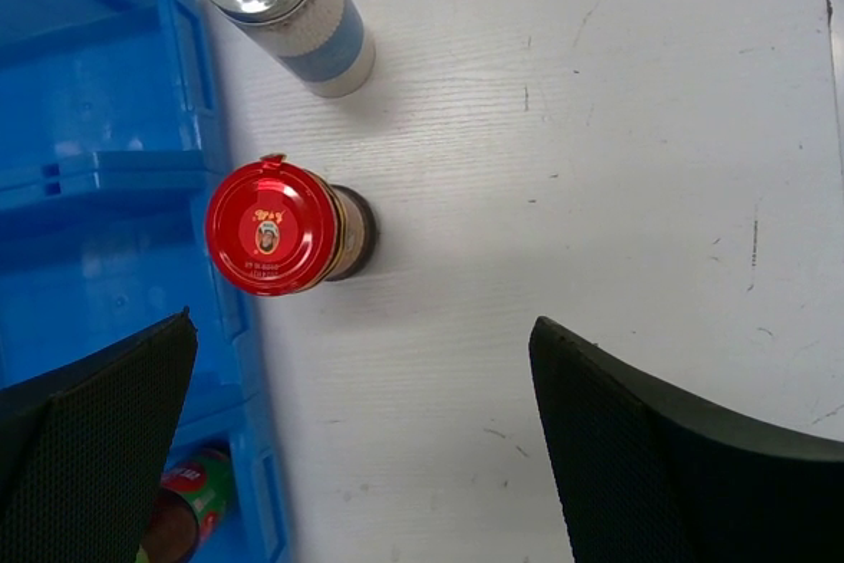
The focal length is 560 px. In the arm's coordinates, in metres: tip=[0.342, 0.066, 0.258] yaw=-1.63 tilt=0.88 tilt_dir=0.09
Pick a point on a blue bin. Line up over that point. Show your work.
Blue bin: pixel (26, 3)
Going straight down, the gripper lands at: (438, 282)
Offset right in the picture ≈ -0.285 m
Offset up in the picture ≈ 0.191 m
Picture right, in the arm's axes = (cos(yaw), sin(yaw)) = (cos(-1.63), sin(-1.63)) = (-0.059, -0.998)
Picture up, in the arm's axes = (-sin(yaw), cos(yaw)) = (0.998, -0.059)
Move = offset right * picture right + offset up * picture up = -0.285 * (-0.059, -0.998) + 0.191 * (0.998, -0.059) = (0.207, 0.273) m
New position = tip + move = (0.342, 0.066) + (0.207, 0.273) = (0.549, 0.339) m
Length of the move = sqrt(0.207^2 + 0.273^2) = 0.343 m
Lined up already (within 0.02 m)? 0.343 >= 0.02, so no
